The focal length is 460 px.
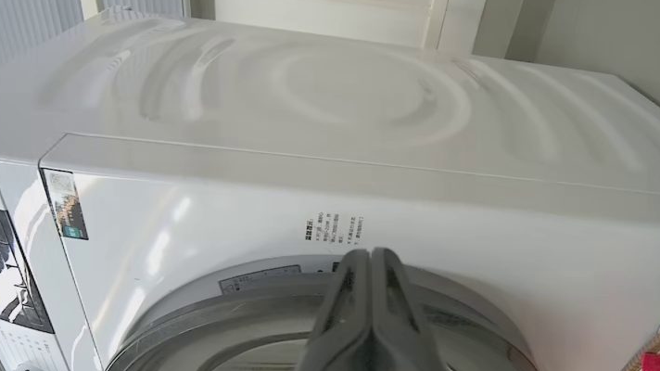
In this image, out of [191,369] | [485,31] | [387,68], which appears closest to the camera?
[191,369]

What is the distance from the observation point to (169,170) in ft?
1.30

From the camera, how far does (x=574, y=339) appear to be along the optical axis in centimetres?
46.8

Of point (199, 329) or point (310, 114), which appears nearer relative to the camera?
point (199, 329)

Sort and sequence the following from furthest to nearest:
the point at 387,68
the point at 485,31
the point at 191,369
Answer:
1. the point at 485,31
2. the point at 387,68
3. the point at 191,369

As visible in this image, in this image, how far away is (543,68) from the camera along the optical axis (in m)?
0.80

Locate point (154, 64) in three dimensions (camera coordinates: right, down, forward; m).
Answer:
(-0.223, -0.152, 0.602)

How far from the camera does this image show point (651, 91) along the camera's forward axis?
2.335ft

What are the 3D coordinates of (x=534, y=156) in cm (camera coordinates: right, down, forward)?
(21.4, -3.1, 46.7)

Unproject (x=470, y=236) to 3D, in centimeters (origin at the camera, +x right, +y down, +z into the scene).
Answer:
(12.8, 4.7, 40.5)

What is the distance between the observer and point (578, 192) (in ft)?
1.36

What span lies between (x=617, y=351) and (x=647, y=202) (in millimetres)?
187

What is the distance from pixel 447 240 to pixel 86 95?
404 millimetres

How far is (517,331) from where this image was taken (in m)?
0.44

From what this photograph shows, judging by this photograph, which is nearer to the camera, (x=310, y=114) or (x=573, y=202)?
(x=573, y=202)

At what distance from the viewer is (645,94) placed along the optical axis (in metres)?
0.72

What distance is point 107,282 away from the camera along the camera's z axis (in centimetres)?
44.8

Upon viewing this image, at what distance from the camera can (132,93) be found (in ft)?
1.70

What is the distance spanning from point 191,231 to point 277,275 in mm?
87

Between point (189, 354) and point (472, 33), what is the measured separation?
4.236 feet

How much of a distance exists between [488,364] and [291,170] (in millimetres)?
271

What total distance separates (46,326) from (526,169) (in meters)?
0.53

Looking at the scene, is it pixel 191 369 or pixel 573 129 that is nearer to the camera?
pixel 191 369
